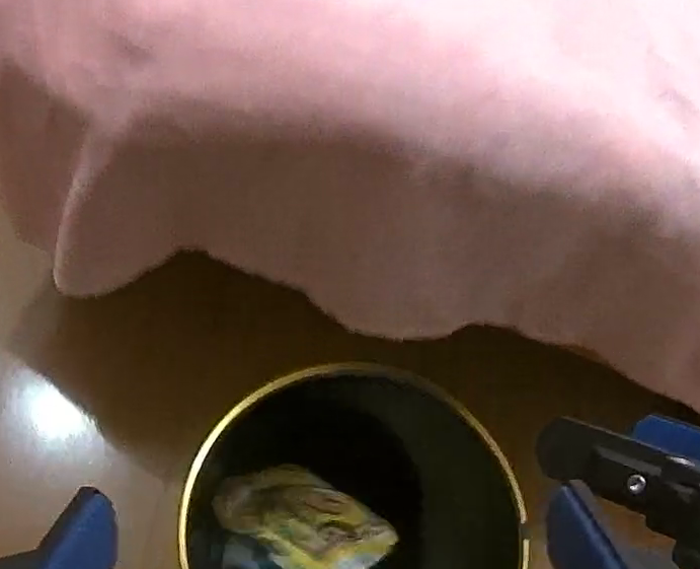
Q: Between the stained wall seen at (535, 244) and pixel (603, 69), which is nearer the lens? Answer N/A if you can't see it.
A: N/A
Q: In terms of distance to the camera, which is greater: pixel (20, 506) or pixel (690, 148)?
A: pixel (20, 506)
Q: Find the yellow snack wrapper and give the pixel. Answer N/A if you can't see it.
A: (308, 516)
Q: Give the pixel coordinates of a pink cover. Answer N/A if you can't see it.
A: (424, 55)
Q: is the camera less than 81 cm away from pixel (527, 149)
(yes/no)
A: yes
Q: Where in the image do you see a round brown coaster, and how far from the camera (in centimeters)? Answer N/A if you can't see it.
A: N/A
